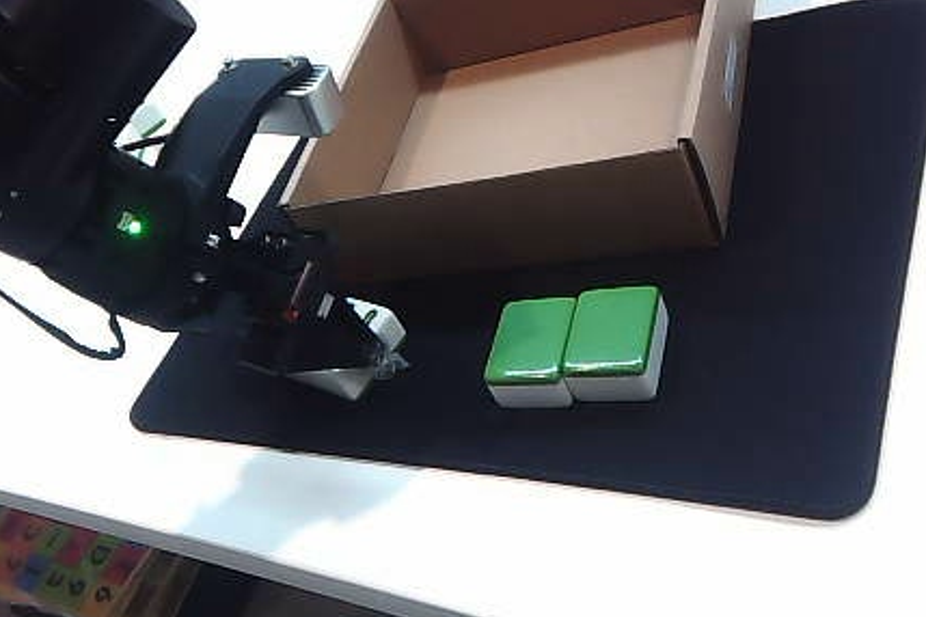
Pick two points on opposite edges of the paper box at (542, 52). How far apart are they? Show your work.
Actual span ≈ 20.8 cm
Edges: (357, 52), (745, 52)
Span in the image = 745 - 357 = 388 px
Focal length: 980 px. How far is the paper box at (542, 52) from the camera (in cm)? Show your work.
Depth = focal length · actual span / span in the image = 980 · 20.8 / 388 = 52.5 cm
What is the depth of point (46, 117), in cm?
32.6
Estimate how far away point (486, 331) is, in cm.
45.2
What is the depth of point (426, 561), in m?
0.389
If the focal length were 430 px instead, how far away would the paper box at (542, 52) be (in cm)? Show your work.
Depth = focal length · actual span / span in the image = 430 · 20.8 / 388 = 23.1 cm
